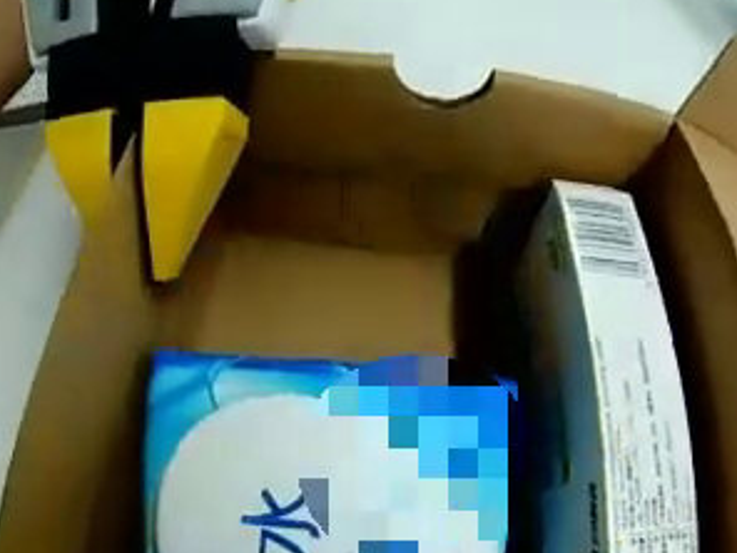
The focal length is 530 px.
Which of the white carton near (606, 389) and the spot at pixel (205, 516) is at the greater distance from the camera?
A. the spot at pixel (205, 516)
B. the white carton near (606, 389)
B. the white carton near (606, 389)

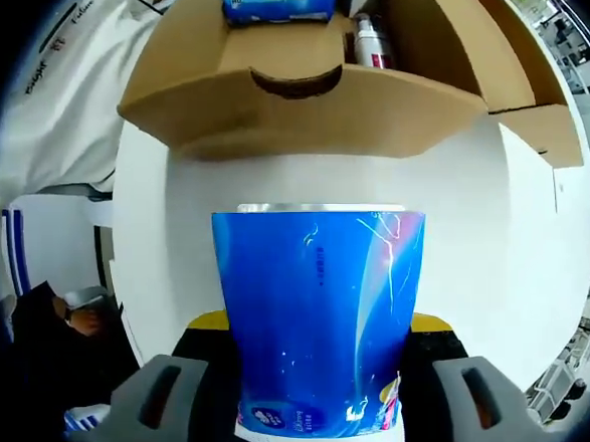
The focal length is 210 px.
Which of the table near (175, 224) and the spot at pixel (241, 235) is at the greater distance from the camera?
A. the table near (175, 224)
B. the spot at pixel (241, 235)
A. the table near (175, 224)

